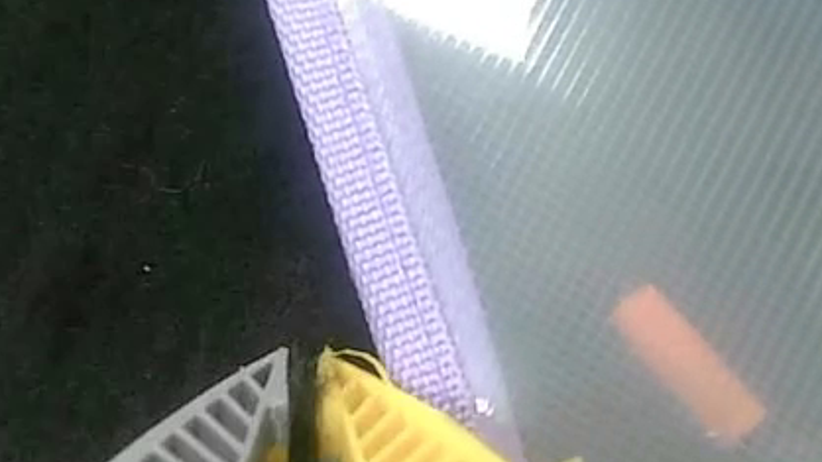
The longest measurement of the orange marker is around twenty-nine millimetres.
